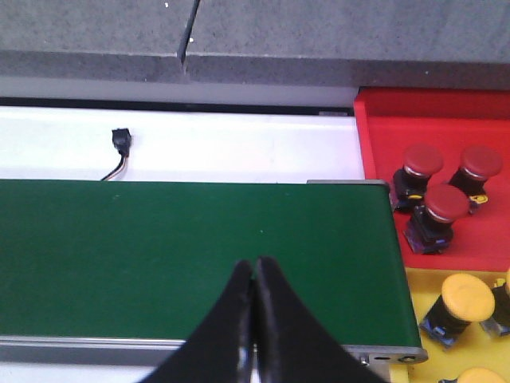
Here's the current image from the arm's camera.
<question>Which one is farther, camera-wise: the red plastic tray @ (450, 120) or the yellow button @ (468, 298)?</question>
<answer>red plastic tray</answer>
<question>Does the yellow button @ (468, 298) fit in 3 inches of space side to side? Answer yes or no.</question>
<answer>Yes</answer>
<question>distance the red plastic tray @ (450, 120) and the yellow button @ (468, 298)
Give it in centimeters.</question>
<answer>29.8</answer>
